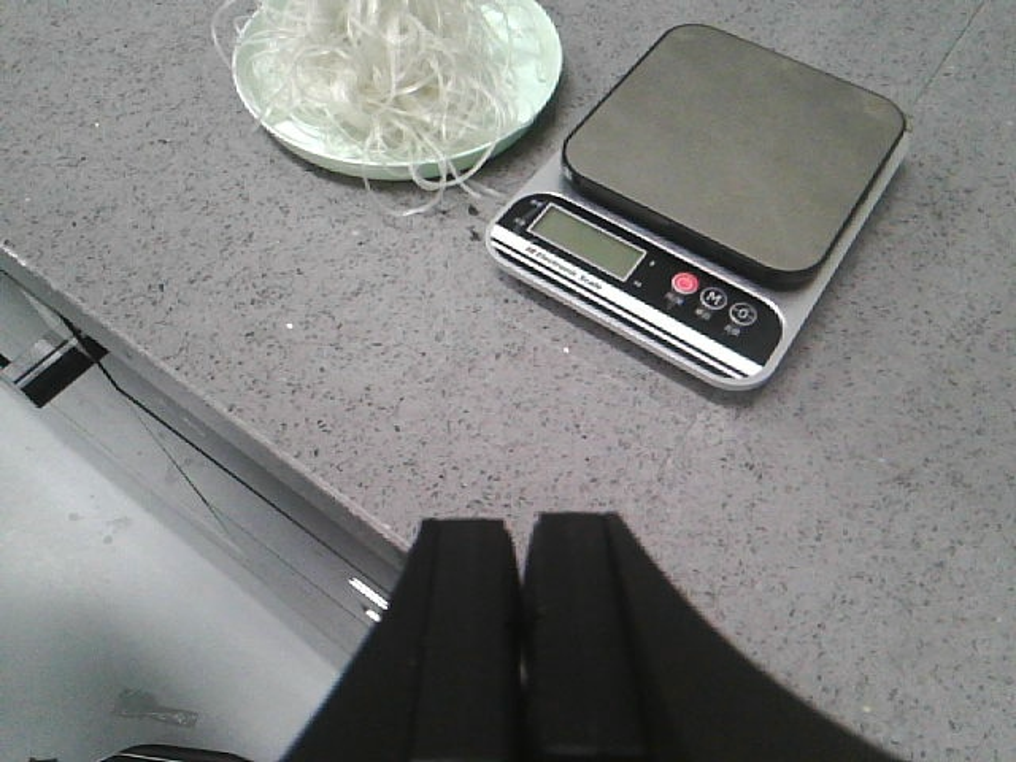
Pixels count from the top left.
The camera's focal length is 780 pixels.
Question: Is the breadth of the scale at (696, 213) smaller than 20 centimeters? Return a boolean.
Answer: true

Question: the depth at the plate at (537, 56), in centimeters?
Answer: 46.1 centimeters

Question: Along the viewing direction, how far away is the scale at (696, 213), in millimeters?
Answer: 364 millimeters

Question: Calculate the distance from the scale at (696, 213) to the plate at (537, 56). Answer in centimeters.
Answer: 16.2 centimeters

